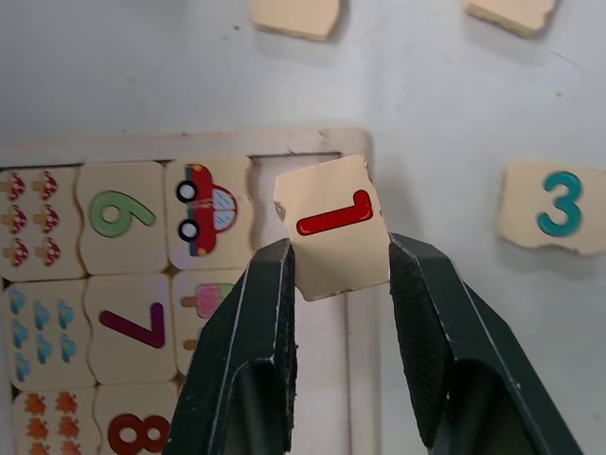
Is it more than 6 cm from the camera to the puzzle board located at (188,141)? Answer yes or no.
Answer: yes
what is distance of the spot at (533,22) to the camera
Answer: Roughly 11.8 cm from the viewpoint.
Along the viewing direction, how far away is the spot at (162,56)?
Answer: 12.3 cm from the camera.
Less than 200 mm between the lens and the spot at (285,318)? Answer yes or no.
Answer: yes
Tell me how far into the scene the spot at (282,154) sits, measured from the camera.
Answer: About 12.1 cm from the camera.
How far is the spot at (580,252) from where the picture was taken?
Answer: I'd estimate 12.3 cm.
